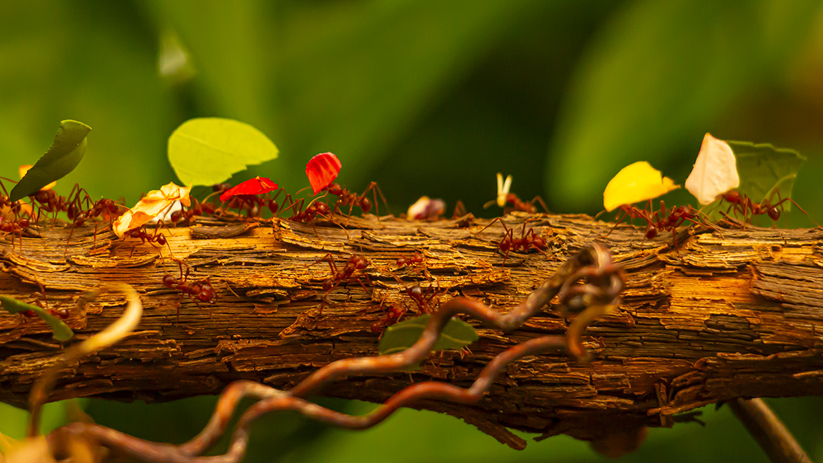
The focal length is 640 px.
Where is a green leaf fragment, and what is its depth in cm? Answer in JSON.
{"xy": [217, 150], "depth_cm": 7.6}
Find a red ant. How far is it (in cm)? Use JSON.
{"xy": [661, 218], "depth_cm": 7.4}
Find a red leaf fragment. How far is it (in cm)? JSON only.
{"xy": [250, 188], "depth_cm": 6.9}
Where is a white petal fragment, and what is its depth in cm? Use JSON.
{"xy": [712, 171], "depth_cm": 7.1}
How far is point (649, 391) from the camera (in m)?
0.063
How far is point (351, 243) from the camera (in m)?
0.067
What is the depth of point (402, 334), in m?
0.054
